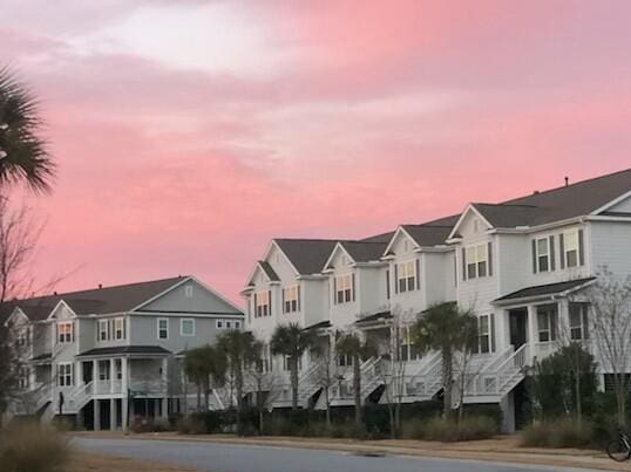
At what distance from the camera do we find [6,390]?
17.9 m

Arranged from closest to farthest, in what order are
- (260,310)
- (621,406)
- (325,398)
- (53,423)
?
(53,423), (621,406), (325,398), (260,310)

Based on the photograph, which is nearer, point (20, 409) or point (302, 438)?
point (20, 409)

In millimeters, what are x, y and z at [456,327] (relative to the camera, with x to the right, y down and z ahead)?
(5263, 3407, 43881)

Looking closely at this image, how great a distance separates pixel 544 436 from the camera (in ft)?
116

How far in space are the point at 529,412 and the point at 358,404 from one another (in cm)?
778

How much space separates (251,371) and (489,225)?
16.3 meters

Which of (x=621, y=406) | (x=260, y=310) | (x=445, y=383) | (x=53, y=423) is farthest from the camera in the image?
(x=260, y=310)

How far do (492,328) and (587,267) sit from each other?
18.9ft

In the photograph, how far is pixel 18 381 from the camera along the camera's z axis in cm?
1831

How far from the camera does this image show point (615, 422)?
32.4 metres

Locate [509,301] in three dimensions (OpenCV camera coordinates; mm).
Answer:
(7810, 2643, 47430)

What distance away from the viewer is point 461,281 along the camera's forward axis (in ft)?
168

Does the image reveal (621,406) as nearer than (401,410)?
Yes

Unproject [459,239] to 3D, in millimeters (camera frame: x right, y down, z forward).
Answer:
(6265, 154, 51407)

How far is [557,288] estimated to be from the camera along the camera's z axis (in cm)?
4500

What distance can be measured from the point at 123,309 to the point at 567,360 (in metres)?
44.6

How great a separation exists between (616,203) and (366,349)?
12.0 meters

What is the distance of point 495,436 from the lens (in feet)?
140

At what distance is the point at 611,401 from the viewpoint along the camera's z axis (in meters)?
36.9

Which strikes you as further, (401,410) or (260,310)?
(260,310)

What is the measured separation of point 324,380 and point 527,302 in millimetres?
12079

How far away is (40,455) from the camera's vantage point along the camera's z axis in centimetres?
1673
